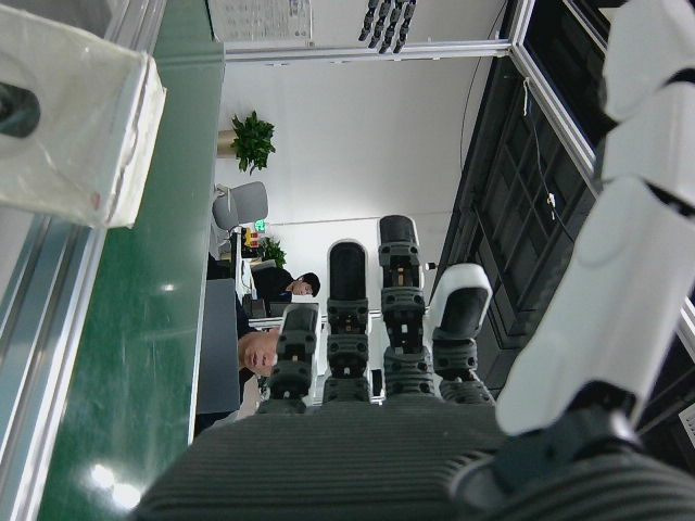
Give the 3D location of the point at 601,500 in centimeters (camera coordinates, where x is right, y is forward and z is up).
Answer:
(3.8, 7.6, -3.6)

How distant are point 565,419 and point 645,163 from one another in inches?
1.96

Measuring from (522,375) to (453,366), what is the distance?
9.4cm

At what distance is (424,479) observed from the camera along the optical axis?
0.319 ft

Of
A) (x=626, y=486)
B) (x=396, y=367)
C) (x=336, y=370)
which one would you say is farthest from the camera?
(x=336, y=370)

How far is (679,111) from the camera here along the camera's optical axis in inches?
3.92

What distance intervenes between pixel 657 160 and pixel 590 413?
0.048 m

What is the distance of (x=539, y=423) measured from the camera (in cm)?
9.2

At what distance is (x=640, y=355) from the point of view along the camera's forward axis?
0.087 m

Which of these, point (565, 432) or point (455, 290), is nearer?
point (565, 432)

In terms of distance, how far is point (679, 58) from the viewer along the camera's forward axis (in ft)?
0.342

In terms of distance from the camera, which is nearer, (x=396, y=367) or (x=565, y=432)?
(x=565, y=432)

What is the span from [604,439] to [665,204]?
43mm

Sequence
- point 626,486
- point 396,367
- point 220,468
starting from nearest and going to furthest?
point 626,486 < point 220,468 < point 396,367

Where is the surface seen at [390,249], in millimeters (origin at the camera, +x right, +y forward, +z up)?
(18, 224, 7)

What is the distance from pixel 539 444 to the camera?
0.295 feet

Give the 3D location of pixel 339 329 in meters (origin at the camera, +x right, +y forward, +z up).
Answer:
(-0.004, 0.215, -0.028)

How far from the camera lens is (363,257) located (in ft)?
0.720

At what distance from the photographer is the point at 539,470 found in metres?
0.087

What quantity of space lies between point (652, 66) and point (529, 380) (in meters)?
0.069

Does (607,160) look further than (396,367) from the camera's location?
No

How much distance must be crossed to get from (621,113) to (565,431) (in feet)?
0.227

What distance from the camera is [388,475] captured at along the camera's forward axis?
0.099 m
